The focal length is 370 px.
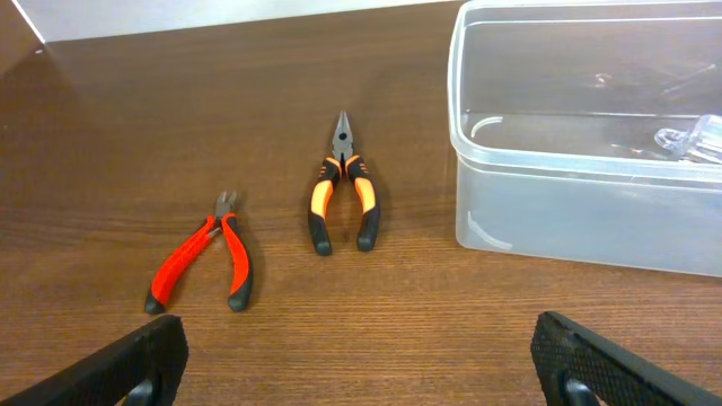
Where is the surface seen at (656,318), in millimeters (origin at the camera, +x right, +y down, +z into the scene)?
(171, 67, 211)

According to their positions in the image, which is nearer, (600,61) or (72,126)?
(600,61)

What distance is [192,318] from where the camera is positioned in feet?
0.793

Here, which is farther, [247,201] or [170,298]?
[247,201]

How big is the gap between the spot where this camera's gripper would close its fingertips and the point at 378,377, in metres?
0.128

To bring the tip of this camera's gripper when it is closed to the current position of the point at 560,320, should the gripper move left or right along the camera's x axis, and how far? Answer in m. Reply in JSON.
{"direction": "right", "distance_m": 0.047}

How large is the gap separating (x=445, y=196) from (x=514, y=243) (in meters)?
0.065

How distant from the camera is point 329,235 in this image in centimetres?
27.6

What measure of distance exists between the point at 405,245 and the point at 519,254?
0.078m

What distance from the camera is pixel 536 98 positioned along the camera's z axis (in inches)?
13.37

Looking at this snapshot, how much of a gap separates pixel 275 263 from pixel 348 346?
0.270ft

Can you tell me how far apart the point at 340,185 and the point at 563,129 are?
0.676ft

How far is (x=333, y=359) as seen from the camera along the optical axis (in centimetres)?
21.5

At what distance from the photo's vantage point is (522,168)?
7.45 inches

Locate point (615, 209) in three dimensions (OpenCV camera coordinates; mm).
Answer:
(140, 3, 201)

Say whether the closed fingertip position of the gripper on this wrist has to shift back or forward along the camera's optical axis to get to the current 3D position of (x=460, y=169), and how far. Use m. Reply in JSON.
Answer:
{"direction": "forward", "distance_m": 0.108}

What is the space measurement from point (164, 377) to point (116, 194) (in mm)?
308

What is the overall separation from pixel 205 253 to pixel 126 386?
21.7cm

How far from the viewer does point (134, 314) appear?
0.814 ft

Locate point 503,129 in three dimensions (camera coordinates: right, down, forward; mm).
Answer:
(130, -69, 334)

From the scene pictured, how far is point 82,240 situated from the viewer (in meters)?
0.298

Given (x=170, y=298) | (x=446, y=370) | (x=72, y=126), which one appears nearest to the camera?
(x=446, y=370)

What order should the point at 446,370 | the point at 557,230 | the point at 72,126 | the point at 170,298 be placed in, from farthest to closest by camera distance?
the point at 72,126
the point at 170,298
the point at 557,230
the point at 446,370

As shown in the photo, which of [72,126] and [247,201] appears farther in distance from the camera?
[72,126]

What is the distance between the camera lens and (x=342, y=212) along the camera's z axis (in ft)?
0.950

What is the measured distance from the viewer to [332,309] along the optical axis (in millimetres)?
236

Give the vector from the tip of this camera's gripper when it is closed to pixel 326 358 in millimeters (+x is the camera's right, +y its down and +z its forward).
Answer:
(-20, 57, 121)
